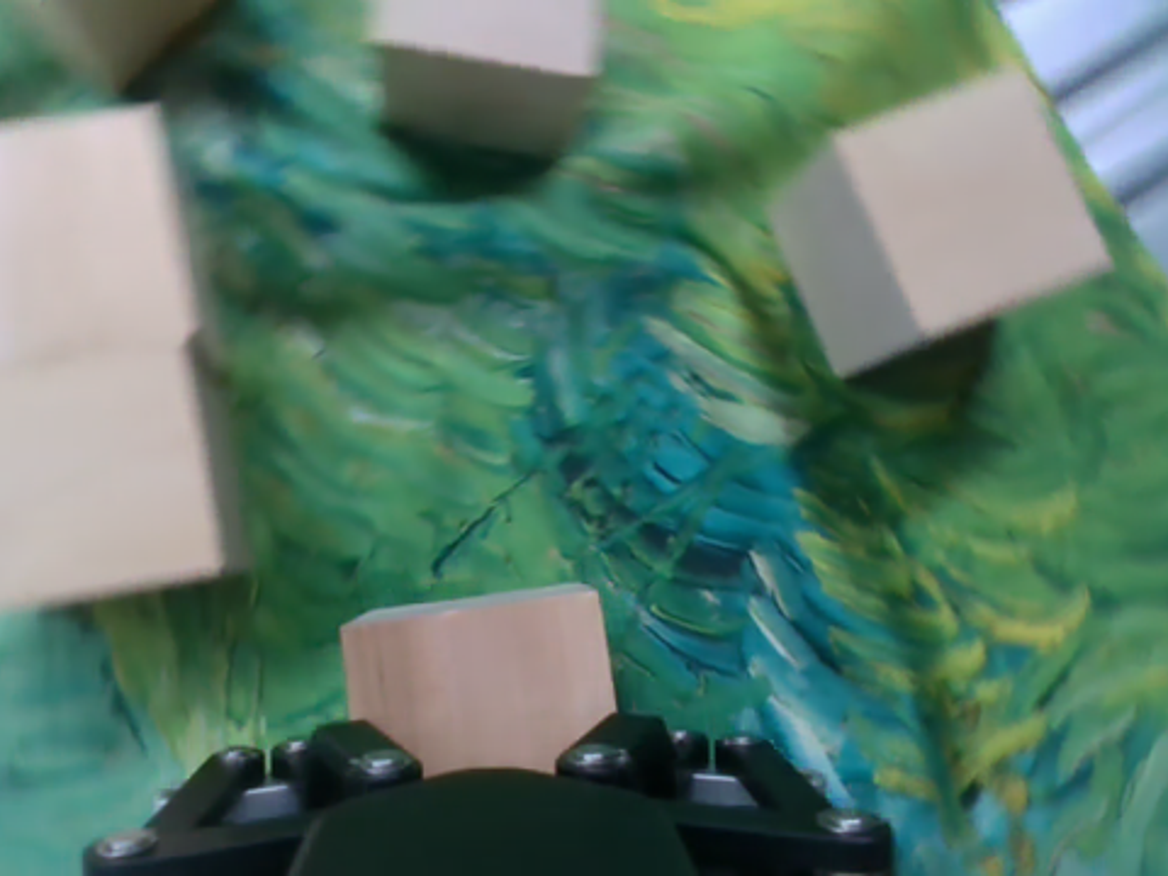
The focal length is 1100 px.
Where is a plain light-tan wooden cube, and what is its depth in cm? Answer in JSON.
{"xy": [930, 220], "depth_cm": 29.8}
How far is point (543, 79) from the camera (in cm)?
29.4
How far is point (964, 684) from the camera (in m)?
0.339
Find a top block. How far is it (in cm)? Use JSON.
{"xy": [45, 193], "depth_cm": 26.8}
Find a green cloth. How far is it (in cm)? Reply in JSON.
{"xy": [930, 563], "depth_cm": 34.4}
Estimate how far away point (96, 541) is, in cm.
26.0
